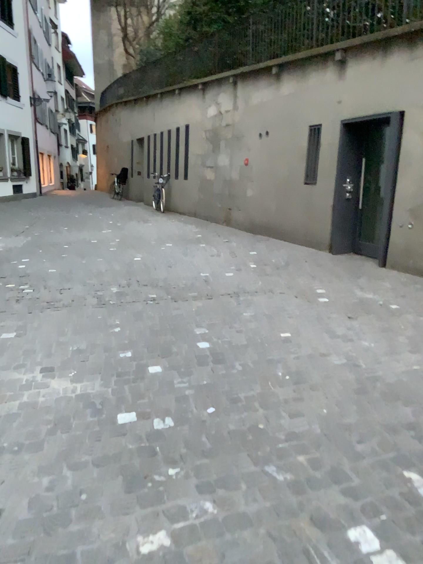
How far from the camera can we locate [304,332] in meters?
3.76

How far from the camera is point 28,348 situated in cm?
351

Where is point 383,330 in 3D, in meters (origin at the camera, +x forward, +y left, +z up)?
(3.78, -1.40, -0.44)

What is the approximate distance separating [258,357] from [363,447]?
1.19 m

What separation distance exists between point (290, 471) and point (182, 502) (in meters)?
0.49

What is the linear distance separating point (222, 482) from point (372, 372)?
1.47 m

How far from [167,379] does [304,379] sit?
87 centimetres

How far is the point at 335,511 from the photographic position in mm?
1776

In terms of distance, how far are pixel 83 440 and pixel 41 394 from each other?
64 cm

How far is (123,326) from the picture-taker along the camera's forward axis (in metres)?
3.96

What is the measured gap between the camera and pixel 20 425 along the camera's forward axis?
8.07 ft

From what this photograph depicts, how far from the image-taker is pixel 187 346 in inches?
138

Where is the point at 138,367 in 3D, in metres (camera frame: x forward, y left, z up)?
(3.14, 0.48, -0.62)

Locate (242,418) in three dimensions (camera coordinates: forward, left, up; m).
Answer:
(2.48, -0.17, -0.76)

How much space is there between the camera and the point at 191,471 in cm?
204

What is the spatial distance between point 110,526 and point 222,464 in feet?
1.85

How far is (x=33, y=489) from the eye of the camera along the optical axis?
76.6 inches

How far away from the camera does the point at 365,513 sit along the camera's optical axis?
176cm
